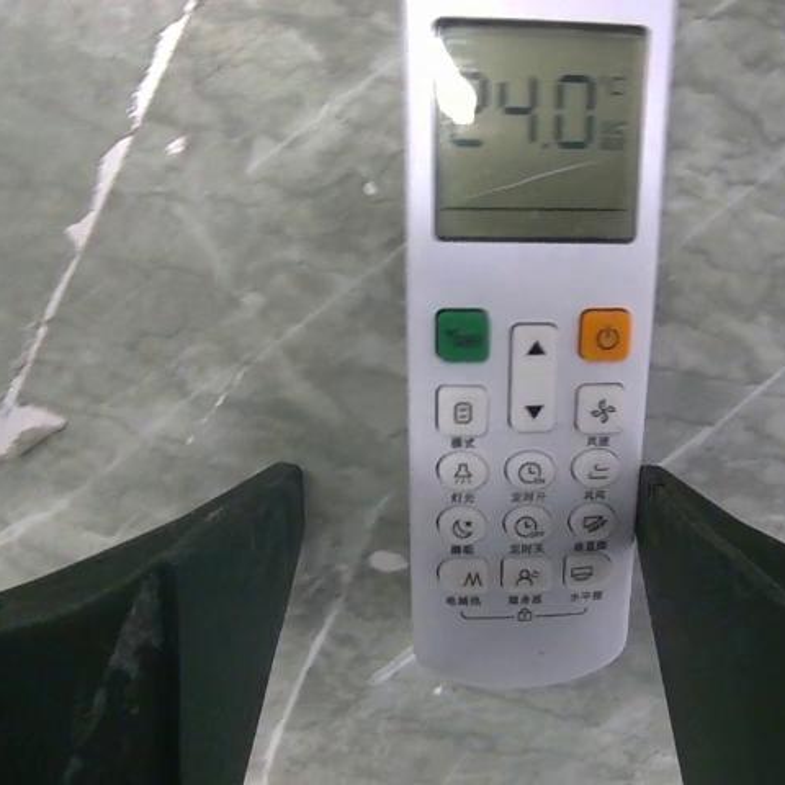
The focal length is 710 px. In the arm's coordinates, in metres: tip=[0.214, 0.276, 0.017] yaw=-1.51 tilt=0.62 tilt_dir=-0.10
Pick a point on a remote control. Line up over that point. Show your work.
Remote control: at (540, 411)
Spot straight below the gripper: (464, 478)
Error right in the image: about 0.013 m
Error up in the image: about 0.018 m
Image right, in the arm's axes = (cos(yaw), sin(yaw)) = (cos(-1.51), sin(-1.51)) = (0.061, -0.998)
Image up, in the arm's axes = (-sin(yaw), cos(yaw)) = (0.998, 0.061)
Move = error right * image right + error up * image up = 0.013 * (0.061, -0.998) + 0.018 * (0.998, 0.061) = (0.019, -0.012) m
Goal = tip + move = (0.214, 0.276) + (0.019, -0.012) = (0.233, 0.264) m
Distance to move = sqrt(0.019^2 + (-0.012)^2) = 0.022 m
Lined up already (within 0.02 m)? 0.022 >= 0.02, so no
